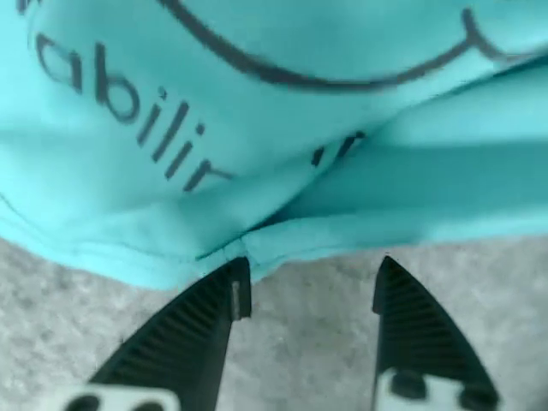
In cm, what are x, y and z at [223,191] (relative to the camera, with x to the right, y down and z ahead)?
(-1.6, -0.5, 12.9)

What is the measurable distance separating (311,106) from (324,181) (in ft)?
0.090

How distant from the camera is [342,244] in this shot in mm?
137

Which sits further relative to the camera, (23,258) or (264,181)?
(23,258)

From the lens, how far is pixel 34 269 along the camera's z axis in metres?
0.150

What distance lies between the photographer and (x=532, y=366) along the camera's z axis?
0.191 meters

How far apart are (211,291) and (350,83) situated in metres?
0.074

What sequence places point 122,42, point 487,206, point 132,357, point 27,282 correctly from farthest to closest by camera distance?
point 27,282, point 487,206, point 122,42, point 132,357

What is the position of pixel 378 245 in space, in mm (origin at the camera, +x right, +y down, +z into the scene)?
(37, 14, 138)

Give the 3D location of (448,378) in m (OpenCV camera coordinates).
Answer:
(0.036, 0.035, 0.079)

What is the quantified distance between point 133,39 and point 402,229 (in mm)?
103

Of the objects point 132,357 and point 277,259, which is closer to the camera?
point 132,357

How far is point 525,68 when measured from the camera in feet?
0.386

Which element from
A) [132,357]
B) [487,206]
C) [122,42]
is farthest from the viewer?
[487,206]

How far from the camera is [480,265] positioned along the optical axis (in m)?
0.158

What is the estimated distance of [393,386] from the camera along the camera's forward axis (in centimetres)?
7.5

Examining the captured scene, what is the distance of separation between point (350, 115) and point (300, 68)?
21 millimetres

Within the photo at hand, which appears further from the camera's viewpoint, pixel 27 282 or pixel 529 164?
pixel 27 282

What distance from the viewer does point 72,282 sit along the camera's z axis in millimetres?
154

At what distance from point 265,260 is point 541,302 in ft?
0.420

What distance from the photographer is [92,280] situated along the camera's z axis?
154mm

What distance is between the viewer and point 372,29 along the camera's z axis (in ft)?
0.358
